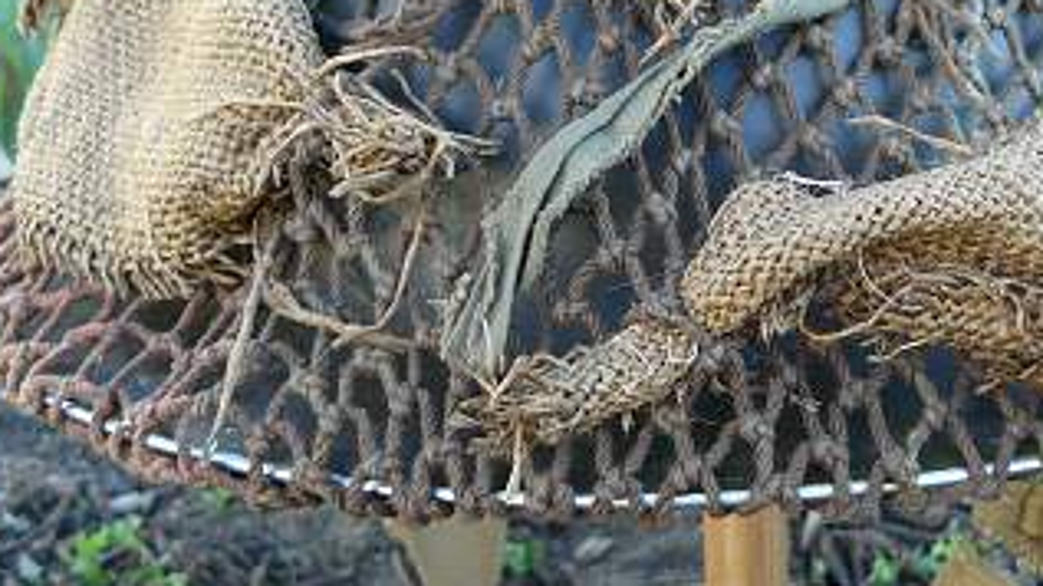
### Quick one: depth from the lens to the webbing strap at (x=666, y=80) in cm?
60.8 centimeters

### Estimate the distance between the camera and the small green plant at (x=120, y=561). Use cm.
105.6 centimeters

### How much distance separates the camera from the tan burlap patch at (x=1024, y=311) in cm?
59.5 centimeters

